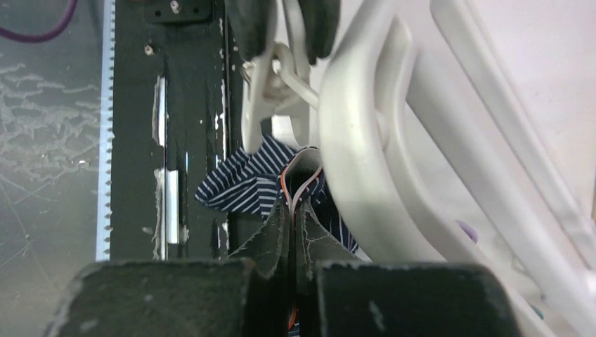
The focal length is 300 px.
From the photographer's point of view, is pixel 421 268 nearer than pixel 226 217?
Yes

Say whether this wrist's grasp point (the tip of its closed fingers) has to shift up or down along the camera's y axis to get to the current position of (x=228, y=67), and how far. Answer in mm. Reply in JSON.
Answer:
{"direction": "up", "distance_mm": 123}

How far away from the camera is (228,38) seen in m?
0.320

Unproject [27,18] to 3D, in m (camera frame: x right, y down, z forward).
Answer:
(-0.286, -0.161, 0.322)

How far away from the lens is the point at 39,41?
317mm

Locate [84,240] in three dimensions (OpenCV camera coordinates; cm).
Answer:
(-20.1, 6.7, 28.6)

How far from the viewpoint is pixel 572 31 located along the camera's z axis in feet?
1.021

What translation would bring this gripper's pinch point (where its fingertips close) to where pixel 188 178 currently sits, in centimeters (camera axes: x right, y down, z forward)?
(-10.4, -0.8, 14.6)

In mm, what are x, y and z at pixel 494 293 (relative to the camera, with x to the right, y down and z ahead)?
(21, 13, 32)

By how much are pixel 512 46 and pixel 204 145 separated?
0.329 meters

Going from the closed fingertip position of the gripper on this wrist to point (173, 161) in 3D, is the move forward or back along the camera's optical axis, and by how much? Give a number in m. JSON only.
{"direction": "forward", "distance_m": 0.148}

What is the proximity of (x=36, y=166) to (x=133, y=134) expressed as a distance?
0.099 metres

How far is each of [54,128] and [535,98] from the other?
19.07 inches

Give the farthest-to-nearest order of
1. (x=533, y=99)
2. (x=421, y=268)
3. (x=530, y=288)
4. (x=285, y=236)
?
(x=533, y=99) > (x=530, y=288) > (x=285, y=236) > (x=421, y=268)

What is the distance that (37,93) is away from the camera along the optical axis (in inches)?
12.16

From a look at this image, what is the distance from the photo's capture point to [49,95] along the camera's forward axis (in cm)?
30.8

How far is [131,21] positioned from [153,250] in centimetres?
24.0

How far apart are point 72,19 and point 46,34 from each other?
0.031 m

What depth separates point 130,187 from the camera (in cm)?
29.3

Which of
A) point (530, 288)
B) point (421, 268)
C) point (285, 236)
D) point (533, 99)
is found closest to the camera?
point (421, 268)

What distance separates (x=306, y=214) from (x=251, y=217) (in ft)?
0.598

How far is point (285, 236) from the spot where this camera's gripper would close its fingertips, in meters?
0.054

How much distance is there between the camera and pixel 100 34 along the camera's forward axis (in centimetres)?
31.8

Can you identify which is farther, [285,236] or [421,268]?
[285,236]

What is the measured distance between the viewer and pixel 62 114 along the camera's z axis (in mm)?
305

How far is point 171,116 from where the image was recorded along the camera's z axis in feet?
0.997
